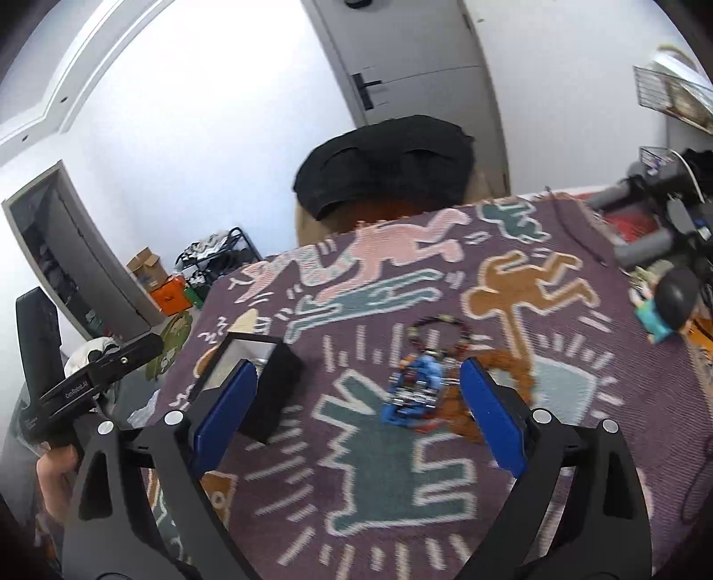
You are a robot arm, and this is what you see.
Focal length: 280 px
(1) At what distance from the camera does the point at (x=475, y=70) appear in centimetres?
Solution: 114.8cm
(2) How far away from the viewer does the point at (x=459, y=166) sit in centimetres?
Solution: 58.0cm
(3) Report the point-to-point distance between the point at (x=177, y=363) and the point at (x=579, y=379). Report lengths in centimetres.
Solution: 61.3cm
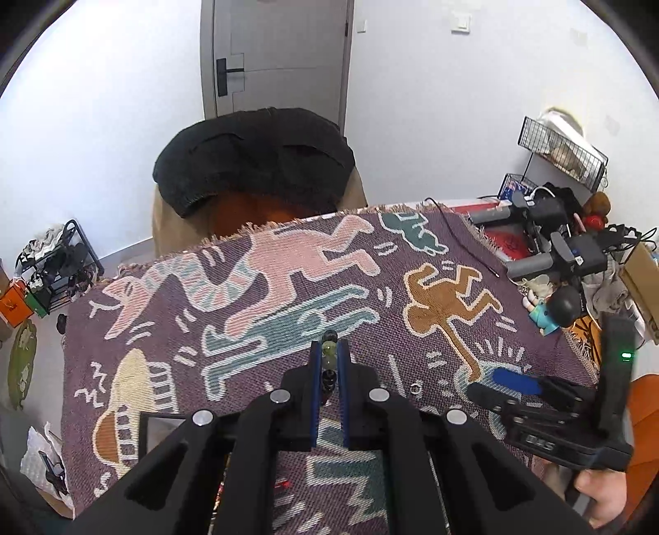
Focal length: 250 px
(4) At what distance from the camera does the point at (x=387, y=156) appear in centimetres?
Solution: 126.4cm
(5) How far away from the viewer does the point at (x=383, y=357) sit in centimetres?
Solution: 28.3cm
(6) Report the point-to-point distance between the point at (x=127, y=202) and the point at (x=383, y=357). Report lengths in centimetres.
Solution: 173.2cm
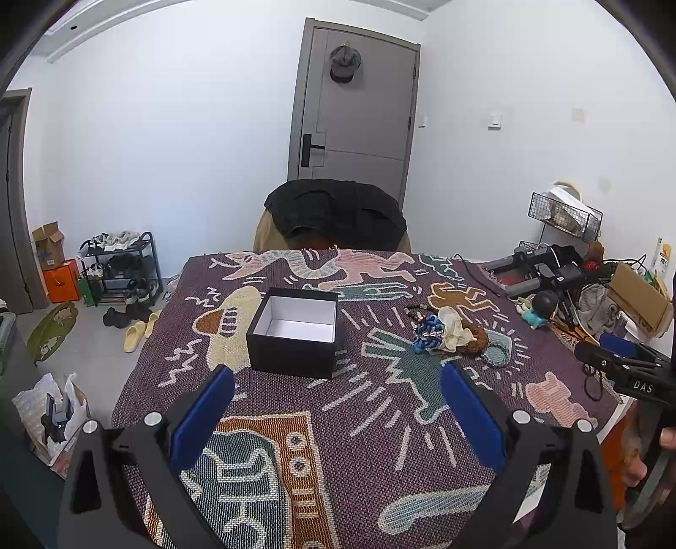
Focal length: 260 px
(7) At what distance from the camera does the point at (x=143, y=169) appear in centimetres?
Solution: 131.2cm
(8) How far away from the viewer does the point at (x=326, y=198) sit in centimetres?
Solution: 81.8cm
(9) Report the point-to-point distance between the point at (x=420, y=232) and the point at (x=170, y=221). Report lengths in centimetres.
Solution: 183.6cm
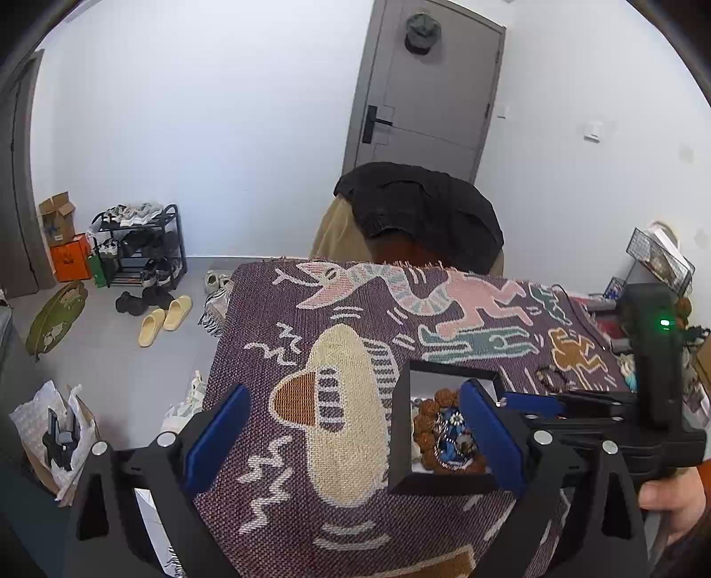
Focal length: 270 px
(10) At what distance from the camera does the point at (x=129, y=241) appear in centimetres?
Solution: 125.8cm
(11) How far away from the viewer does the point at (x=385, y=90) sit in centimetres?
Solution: 121.6cm
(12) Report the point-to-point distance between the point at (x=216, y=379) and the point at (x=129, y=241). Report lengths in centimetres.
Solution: 170.8cm
